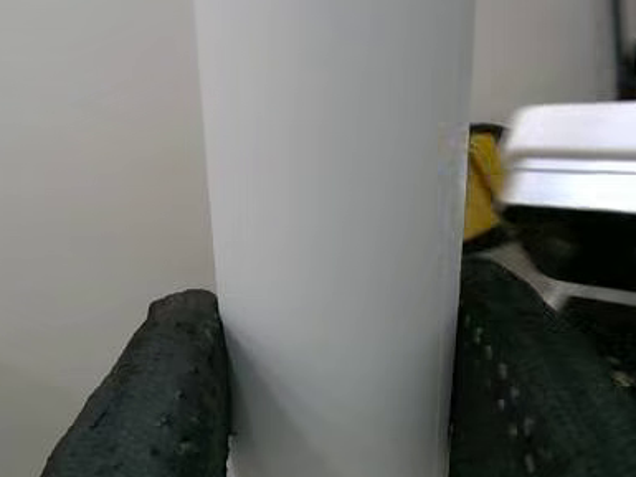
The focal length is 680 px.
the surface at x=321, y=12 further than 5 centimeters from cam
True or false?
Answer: True.
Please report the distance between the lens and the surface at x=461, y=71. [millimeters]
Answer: About 78 millimeters from the camera.
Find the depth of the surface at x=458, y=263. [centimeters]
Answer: Estimated at 8 centimeters.
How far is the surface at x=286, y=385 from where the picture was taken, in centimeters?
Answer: About 8 centimeters from the camera.
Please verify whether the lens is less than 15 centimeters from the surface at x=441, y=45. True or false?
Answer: True.
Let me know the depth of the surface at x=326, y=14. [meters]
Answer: It's roughly 0.07 meters from the lens.
